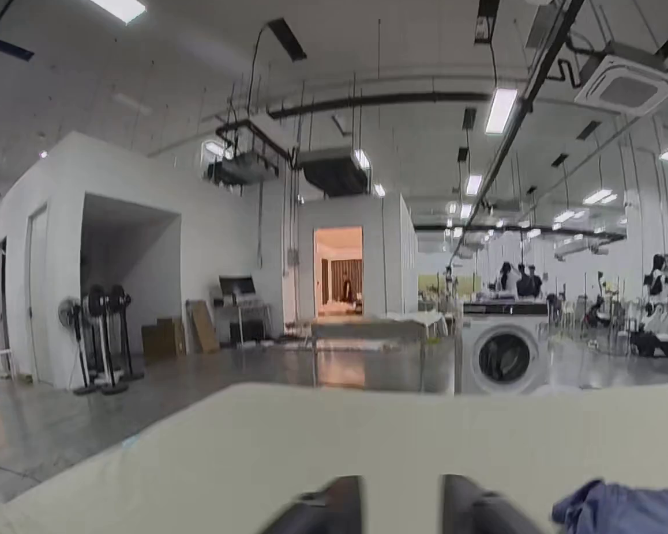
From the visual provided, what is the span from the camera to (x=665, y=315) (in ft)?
10.297

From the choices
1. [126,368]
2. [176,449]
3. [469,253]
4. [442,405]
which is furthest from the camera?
[469,253]

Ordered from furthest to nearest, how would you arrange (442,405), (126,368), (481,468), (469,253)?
(469,253)
(126,368)
(442,405)
(481,468)

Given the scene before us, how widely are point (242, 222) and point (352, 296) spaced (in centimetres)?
297.2

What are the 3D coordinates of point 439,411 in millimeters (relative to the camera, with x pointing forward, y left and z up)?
(793, -283, -390)

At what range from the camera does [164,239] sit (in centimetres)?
536.1

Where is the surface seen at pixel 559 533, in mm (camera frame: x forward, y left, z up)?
(253, -289, -346)

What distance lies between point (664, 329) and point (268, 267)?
743.7 cm

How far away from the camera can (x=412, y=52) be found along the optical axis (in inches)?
202.72

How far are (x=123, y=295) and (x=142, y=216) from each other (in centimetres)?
191.5

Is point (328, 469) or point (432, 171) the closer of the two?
point (328, 469)

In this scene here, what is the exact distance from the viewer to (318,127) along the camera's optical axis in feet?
26.387

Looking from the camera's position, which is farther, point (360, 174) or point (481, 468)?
point (360, 174)

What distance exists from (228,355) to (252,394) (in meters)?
4.448

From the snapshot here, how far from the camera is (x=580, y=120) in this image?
597.6cm

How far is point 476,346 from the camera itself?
1888mm

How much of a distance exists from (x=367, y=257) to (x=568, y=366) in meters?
4.738

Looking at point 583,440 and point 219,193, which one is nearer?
point 583,440

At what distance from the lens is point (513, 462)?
471 mm

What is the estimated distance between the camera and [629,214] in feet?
17.186

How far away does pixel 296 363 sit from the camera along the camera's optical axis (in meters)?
4.324

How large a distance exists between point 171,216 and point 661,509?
20.247 ft

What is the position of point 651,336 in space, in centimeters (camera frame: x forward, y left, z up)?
(302.9, -444.3, -73.4)
